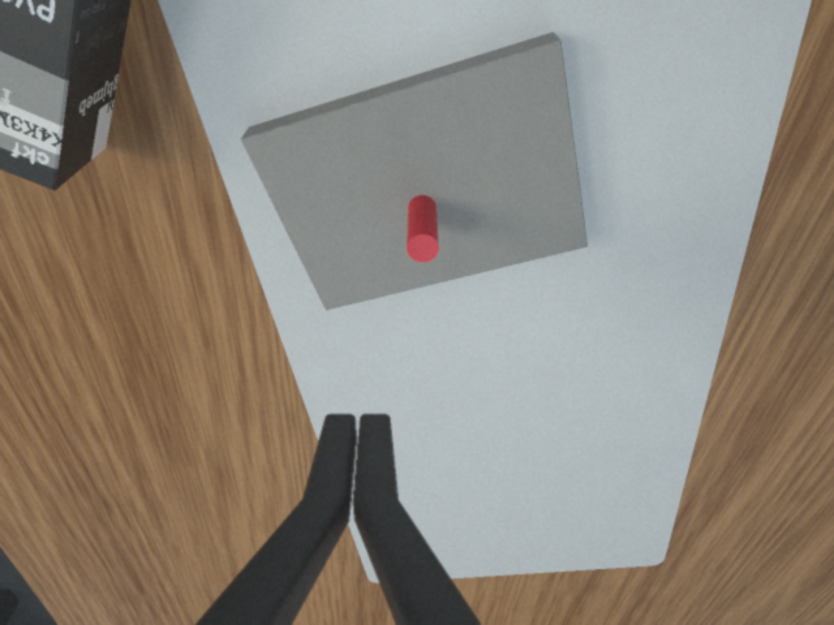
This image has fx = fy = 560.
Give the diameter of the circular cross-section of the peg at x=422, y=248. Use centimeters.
Approximately 1.2 centimetres.
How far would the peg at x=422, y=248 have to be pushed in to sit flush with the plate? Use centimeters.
Approximately 3.3 centimetres.
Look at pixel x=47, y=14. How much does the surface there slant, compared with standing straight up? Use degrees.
Approximately 90 degrees.
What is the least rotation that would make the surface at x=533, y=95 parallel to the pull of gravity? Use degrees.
Approximately 90 degrees.
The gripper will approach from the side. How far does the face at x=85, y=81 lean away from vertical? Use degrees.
Approximately 0 degrees.
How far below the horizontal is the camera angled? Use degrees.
Approximately 52 degrees.
